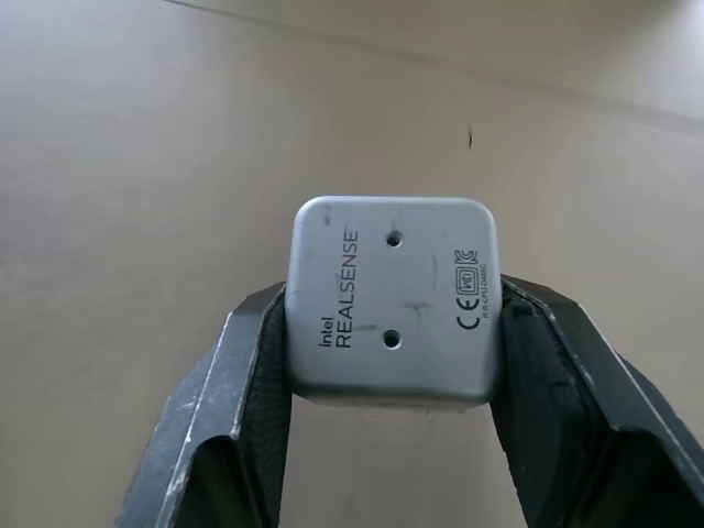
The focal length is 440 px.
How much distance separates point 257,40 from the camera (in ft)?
0.660

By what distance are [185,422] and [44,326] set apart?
85mm

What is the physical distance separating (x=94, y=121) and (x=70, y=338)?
8.8cm

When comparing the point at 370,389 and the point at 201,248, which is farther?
the point at 201,248

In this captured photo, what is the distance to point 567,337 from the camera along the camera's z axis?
6.6 cm

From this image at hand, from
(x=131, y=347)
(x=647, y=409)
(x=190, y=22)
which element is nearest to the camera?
(x=647, y=409)

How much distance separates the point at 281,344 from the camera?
8.1cm

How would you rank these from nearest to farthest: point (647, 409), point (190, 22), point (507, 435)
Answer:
point (647, 409) → point (507, 435) → point (190, 22)

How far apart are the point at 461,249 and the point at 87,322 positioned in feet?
0.337

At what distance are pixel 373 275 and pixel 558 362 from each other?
0.036m

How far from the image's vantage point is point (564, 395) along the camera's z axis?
0.060 meters

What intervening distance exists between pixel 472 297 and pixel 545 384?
0.023 meters

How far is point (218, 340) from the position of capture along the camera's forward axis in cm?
7.1

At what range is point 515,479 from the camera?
0.074m

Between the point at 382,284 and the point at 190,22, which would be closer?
the point at 382,284

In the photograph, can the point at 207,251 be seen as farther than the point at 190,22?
No

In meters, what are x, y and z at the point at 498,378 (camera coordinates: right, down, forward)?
(0.027, 0.021, 0.078)

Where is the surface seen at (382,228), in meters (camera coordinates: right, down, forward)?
(0.007, -0.007, 0.090)

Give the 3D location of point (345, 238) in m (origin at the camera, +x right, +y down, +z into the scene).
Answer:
(0.000, -0.005, 0.089)

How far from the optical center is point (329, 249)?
8.8cm

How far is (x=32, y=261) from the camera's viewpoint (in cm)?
12.8

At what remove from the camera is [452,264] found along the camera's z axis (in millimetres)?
86

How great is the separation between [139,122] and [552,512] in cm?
17.4
